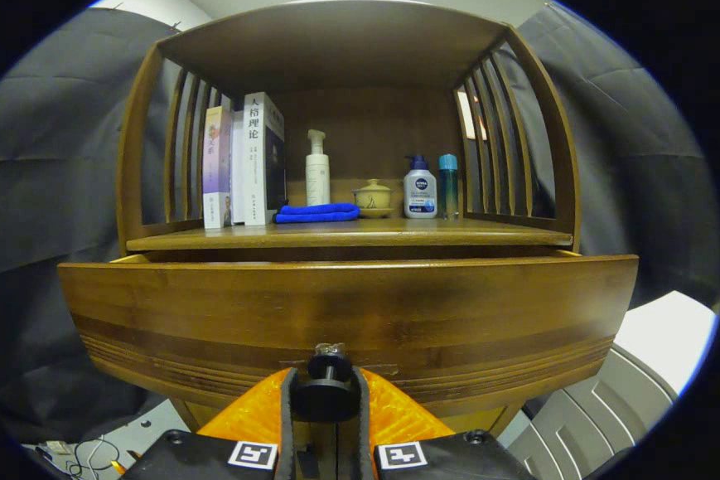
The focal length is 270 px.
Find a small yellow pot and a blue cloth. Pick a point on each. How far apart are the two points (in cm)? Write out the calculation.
Small yellow pot: at (374, 194), depth: about 48.3 cm
Blue cloth: at (329, 212), depth: about 43.6 cm
Difference in the image plane: about 9.8 cm
Depth difference = 48.3 - 43.6 = 4.7 cm
Distance = sqrt(difference in the image plane^2 + depth difference^2) = sqrt(9.8^2 + 4.7^2) = 10.9 cm
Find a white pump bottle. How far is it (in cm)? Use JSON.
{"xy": [318, 171], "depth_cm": 47.3}
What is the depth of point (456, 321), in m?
0.139
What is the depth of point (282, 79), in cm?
45.9
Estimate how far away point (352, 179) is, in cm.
56.8
